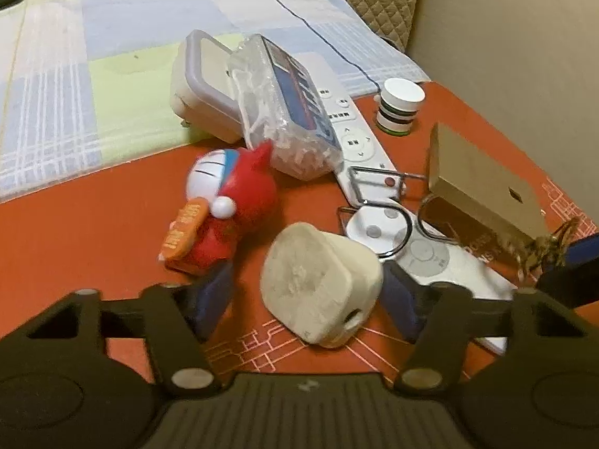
With the grey-lidded container at (203,90) as the fixed target, is the cream plastic charger block at (321,289) moved down or up in the image? Format: JSON Answer: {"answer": "up"}
Determine whether the small white jar is down or up from the cream plastic charger block at (321,289) in the image. Format: JSON Answer: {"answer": "up"}
Seen from the wrist camera, is moving the long white remote toward the grey-lidded container at (203,90) a move to the right or to the left? Format: JSON Answer: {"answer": "left"}
Is the small white jar less than 7 centimetres wide? Format: JSON Answer: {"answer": true}
